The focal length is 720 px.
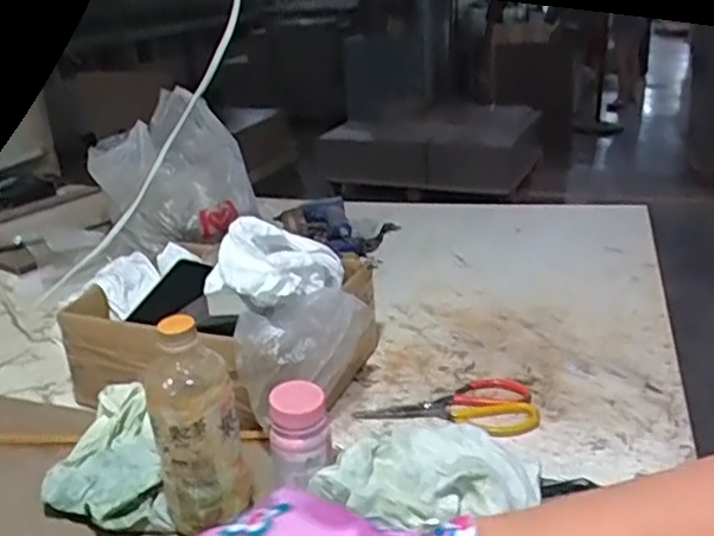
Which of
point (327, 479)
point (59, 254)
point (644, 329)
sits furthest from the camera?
point (59, 254)

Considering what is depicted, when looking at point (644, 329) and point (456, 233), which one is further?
point (456, 233)

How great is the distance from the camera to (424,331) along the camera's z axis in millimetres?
996

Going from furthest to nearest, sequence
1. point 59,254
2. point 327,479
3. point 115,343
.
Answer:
1. point 59,254
2. point 115,343
3. point 327,479

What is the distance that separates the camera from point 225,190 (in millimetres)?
1181

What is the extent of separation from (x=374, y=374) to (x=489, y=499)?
344mm

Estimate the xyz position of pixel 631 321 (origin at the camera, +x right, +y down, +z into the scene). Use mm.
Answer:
(364, 71, 953)

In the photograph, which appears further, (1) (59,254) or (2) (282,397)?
(1) (59,254)

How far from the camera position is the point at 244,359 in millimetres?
721

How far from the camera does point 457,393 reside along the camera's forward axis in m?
0.837

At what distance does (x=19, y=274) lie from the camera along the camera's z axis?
3.879 ft

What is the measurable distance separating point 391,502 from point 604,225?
30.99 inches

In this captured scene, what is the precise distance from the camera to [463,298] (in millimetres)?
1081

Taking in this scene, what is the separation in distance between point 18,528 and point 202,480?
0.625 ft

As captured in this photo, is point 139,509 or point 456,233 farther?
point 456,233

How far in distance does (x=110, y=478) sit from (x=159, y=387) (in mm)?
161

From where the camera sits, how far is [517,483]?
0.602 meters

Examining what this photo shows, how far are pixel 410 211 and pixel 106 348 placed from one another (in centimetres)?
70.4

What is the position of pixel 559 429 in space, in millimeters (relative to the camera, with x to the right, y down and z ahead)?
(217, 174, 774)

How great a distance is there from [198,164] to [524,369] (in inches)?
24.68

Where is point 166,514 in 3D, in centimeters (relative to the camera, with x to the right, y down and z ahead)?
(-17.1, 22.1, 64.6)

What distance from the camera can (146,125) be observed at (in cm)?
119.8

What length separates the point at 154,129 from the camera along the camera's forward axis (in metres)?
1.172
